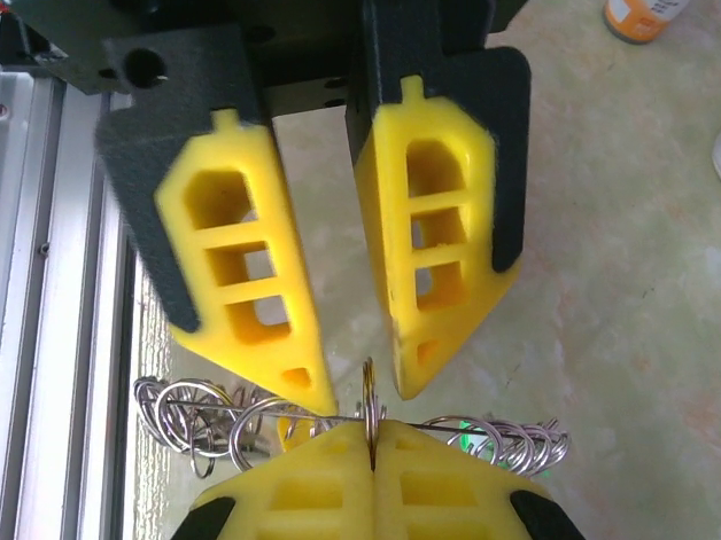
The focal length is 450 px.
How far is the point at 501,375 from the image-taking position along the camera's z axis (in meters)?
0.278

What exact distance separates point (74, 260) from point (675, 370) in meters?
0.390

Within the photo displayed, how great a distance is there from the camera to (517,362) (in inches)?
11.08

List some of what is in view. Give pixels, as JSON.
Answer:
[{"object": "small brass-coloured ring", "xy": [369, 388]}]

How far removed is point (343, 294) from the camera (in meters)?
0.280

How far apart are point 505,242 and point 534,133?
28.6 centimetres

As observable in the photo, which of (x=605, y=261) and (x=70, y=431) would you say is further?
(x=605, y=261)

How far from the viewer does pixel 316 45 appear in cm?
9.0

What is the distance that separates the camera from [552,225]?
31.3cm

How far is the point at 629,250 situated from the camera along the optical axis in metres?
0.315

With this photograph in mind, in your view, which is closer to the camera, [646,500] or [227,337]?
[227,337]

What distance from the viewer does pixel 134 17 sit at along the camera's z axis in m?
0.069

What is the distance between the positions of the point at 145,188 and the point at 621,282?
32.0 cm

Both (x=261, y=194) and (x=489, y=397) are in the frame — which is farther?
(x=489, y=397)

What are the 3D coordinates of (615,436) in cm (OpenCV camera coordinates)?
(16.0, 10.4, 27.6)

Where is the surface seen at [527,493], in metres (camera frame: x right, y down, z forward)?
(0.024, 0.032, 0.063)

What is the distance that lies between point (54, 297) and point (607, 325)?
13.67 inches

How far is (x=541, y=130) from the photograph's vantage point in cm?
33.6
